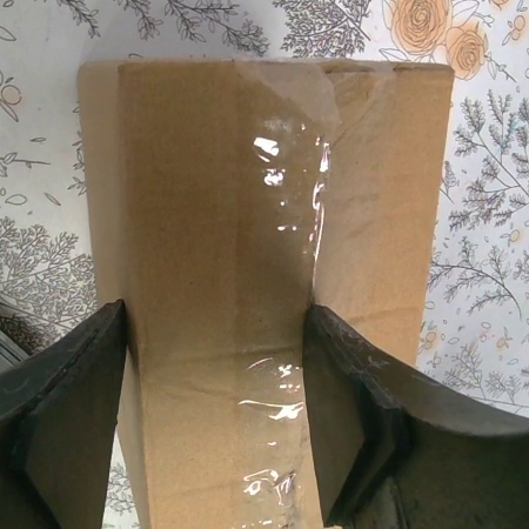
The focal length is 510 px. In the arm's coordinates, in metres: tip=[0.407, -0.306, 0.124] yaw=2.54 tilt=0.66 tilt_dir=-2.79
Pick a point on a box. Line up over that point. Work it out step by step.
Box: at (261, 161)
Spot straight below the gripper: (220, 315)
Offset right in the picture ≈ 0.004 m
Offset up in the picture ≈ 0.047 m
Picture right, in the arm's axes = (cos(yaw), sin(yaw)) = (cos(2.54), sin(2.54)) = (-0.824, 0.566)
Picture up, in the arm's axes = (-sin(yaw), cos(yaw)) = (-0.566, -0.824)
Move = offset right × picture right + offset up × picture up = 0.004 × (-0.824, 0.566) + 0.047 × (-0.566, -0.824) = (-0.030, -0.036) m
Goal = tip + move = (0.407, -0.306) + (-0.030, -0.036) = (0.377, -0.342) m
Length of the move = √((-0.030)² + (-0.036)²) = 0.047 m
Lined up already (within 0.02 m)? 0.047 ≥ 0.02, so no
